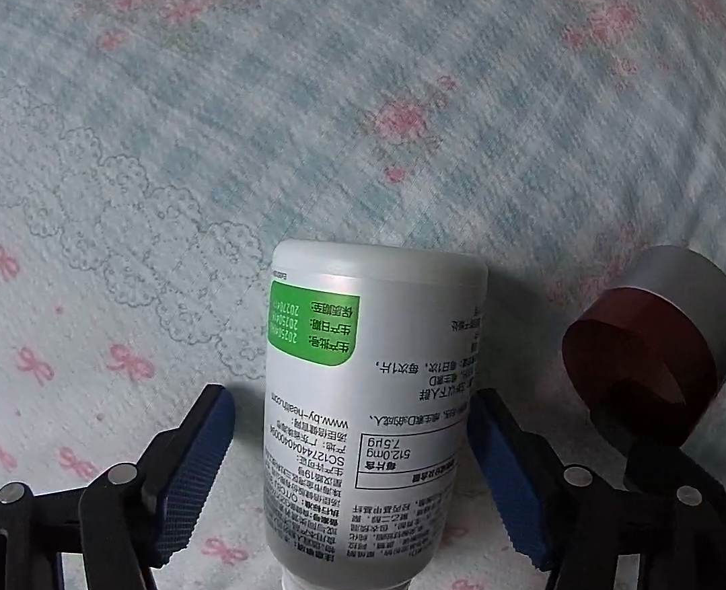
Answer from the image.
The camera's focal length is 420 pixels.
Please tell me the depth of the point at <145, 68> as seen from the camera. [centimeters]
=> 10 centimetres.
how far away is the point at <561, 41> from the camera in this shot
[centimeters]
=> 11 centimetres.
Estimate the distance between the camera and the point at <468, 309>. [centimeters]
=> 8 centimetres.
I need the actual distance from the point at <468, 309> to the point at <214, 379>, not the on-screen one. [centimeters]
=> 8 centimetres.
How far from the camera would you say the point at <411, 421> is? [centimeters]
=> 8 centimetres.
